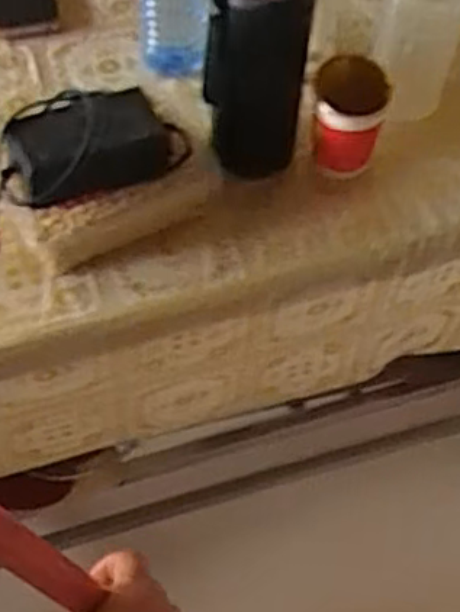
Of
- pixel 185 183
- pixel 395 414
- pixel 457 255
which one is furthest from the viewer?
pixel 395 414

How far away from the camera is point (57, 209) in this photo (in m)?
0.671

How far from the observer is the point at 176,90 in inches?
31.12

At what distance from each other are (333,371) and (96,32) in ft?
1.376

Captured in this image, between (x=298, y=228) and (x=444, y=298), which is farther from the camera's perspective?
(x=444, y=298)

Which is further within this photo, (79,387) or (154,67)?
(154,67)

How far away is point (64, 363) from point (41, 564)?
1.030 ft

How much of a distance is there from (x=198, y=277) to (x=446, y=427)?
0.696m

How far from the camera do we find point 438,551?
4.437ft

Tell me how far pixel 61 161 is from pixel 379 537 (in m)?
0.958

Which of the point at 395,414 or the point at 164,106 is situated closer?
the point at 164,106

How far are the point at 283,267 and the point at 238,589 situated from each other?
862 mm

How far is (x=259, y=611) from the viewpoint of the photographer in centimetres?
140.6

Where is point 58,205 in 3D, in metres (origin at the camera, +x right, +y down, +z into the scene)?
(-0.131, -0.076, 0.667)

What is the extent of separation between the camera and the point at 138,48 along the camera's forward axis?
0.868 metres

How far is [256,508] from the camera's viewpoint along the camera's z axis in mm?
1451

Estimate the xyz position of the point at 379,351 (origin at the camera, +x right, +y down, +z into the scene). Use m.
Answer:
(0.153, 0.047, 0.888)

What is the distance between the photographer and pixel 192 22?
815 millimetres

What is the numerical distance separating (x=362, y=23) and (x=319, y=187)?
0.217 metres

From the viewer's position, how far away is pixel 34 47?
0.879m

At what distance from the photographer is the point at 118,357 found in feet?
2.435

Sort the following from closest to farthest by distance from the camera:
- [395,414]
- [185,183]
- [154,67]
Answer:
[185,183] → [154,67] → [395,414]

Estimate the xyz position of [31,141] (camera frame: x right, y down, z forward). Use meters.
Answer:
(-0.150, -0.123, 0.661)
